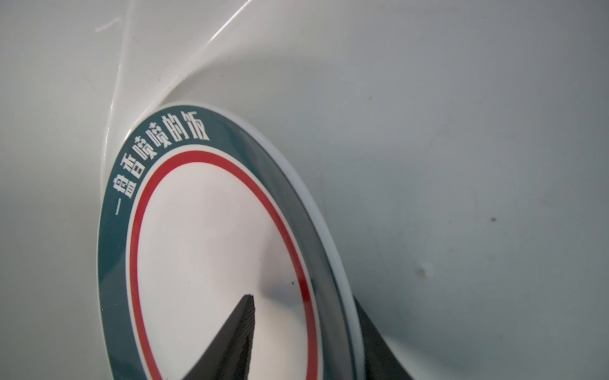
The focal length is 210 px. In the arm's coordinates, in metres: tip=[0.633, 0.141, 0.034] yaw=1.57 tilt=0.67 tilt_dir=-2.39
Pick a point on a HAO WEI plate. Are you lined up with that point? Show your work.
HAO WEI plate: pixel (214, 230)
Going straight down, the gripper lands at: (296, 304)
Error right in the image ≈ -0.048 m
Error up in the image ≈ 0.028 m
Image right, in the arm's axes = (cos(yaw), sin(yaw)) = (cos(1.57), sin(1.57)) = (0.001, 1.000)
Image up, in the arm's axes = (-sin(yaw), cos(yaw)) = (-1.000, 0.001)
Move = error right × image right + error up × image up = -0.048 × (0.001, 1.000) + 0.028 × (-1.000, 0.001) = (-0.028, -0.048) m
Goal = tip + move = (0.633, 0.141) + (-0.028, -0.048) = (0.605, 0.093) m
Length of the move = √((-0.028)² + (-0.048)²) = 0.056 m
Lined up (within 0.02 m)? 0.056 ≥ 0.02, so no
